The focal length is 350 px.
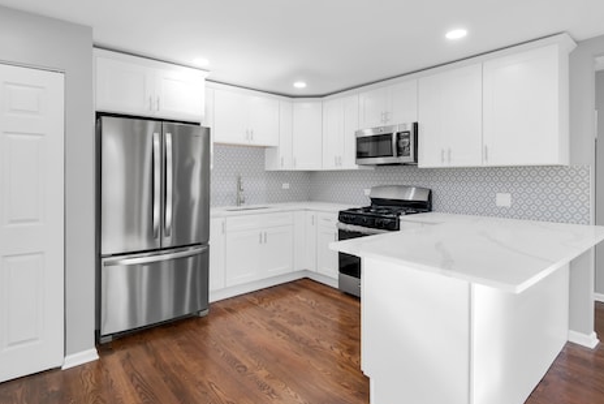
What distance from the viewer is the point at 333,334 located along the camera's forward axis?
118 inches

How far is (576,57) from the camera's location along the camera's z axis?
2.89 m

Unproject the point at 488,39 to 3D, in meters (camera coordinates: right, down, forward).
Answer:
(1.48, -1.29, 2.81)

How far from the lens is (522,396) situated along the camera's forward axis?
2.09 meters

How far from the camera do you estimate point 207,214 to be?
11.0 ft

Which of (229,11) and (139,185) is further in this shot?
(139,185)

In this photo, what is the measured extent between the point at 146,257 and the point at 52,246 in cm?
70

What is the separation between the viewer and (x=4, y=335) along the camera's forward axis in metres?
2.23

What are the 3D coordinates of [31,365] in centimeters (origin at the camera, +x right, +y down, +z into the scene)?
(-182, 110, 233)

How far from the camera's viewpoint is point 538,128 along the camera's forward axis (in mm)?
2813

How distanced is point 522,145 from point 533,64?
0.63m

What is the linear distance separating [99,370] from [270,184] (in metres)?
2.94

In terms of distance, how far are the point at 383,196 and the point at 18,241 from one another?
350 centimetres

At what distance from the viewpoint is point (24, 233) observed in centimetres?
227

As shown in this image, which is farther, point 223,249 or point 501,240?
point 223,249

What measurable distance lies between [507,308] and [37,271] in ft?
9.46

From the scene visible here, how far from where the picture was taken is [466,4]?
2238mm

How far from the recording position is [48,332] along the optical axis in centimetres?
238

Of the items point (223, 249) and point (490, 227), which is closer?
point (490, 227)

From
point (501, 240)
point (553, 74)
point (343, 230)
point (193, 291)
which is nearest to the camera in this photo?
point (501, 240)

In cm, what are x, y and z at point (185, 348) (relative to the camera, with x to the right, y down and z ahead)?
(-91, 113, 273)

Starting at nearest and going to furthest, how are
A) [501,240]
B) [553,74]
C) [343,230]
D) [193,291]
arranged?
[501,240], [553,74], [193,291], [343,230]

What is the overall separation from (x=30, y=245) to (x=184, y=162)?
1298mm
